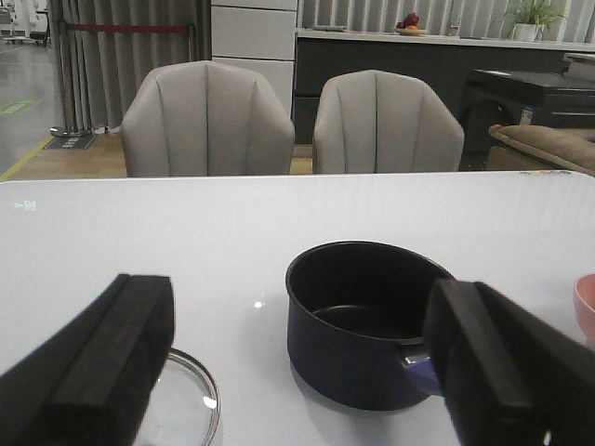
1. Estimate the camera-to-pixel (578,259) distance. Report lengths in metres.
About 0.697 meters from the camera.
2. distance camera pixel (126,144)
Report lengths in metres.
1.238 meters from the camera.
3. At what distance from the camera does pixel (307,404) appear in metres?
Maybe 0.409 meters.
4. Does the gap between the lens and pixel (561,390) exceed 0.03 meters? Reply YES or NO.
YES
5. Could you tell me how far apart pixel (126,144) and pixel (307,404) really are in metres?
~1.011 meters
